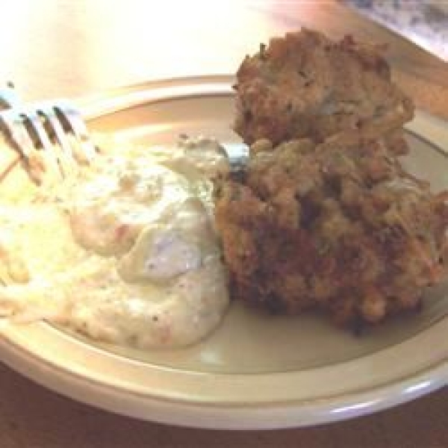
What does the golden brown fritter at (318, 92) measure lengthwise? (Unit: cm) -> 7.6
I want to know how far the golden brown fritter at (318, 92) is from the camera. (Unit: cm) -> 59.9
